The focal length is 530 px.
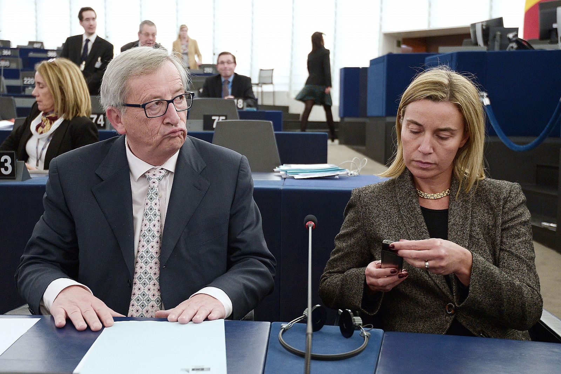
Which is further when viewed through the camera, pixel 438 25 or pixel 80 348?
pixel 438 25

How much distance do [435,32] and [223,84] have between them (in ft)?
22.7

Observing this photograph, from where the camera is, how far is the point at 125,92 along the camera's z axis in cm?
144

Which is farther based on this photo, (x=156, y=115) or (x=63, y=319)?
(x=156, y=115)

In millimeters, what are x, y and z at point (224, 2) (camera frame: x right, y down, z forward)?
(-1445, -4717, 13602)

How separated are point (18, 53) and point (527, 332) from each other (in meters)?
13.1

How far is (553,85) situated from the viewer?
16.1 feet

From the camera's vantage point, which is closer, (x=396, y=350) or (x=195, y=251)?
(x=396, y=350)

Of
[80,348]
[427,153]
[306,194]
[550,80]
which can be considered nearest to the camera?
[80,348]

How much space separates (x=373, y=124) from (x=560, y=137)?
380 cm

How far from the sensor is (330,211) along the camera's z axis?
6.79 ft

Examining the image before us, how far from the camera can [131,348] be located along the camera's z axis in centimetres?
91

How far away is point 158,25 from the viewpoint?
1390 cm

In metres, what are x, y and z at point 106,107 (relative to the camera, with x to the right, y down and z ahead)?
(-0.50, -0.23, 1.53)

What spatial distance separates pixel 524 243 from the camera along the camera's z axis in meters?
1.34

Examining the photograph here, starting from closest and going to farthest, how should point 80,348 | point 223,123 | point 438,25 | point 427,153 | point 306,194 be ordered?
point 80,348
point 427,153
point 306,194
point 223,123
point 438,25

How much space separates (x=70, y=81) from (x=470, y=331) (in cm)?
265

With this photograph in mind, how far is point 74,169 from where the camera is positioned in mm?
1431

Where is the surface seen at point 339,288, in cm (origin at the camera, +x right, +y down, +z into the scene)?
(15, 26, 138)

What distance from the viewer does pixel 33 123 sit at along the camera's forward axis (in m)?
3.19

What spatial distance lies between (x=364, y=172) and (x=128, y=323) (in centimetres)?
606

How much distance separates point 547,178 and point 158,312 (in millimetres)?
4252

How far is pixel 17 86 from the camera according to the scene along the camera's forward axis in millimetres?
11031
